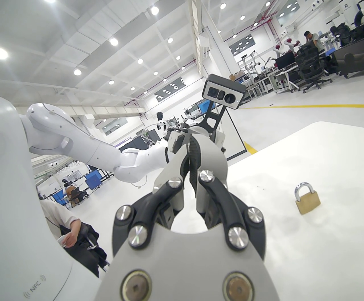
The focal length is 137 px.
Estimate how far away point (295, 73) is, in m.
3.784
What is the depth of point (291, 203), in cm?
28.4
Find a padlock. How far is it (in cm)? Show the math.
Position in the image: (307, 199)
Edges: (295, 201), (317, 192)
Size in pixels = sqrt((317 - 295)^2 + (201 - 192)^2) = 24 px
Actual size ≈ 4.3 cm
Depth = focal length * actual size / size in pixels = 137 * 4.3 / 24 = 24.5 cm
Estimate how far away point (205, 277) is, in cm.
4.8
